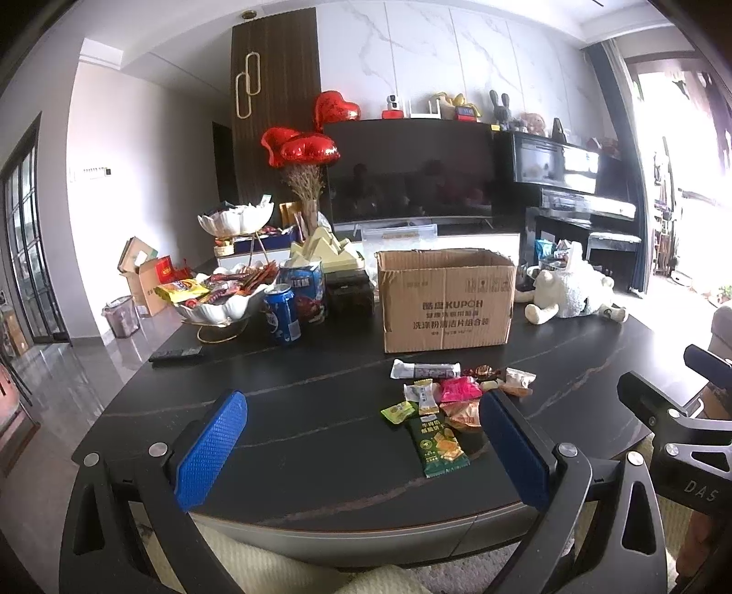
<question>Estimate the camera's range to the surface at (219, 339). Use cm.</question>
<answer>Depth: 58.5 cm.</answer>
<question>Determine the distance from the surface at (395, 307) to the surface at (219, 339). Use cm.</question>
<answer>approx 41.2 cm</answer>
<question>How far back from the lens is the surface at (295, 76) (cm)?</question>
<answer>Maybe 141.5 cm.</answer>
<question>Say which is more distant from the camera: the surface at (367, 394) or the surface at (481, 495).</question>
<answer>I think the surface at (367, 394).</answer>
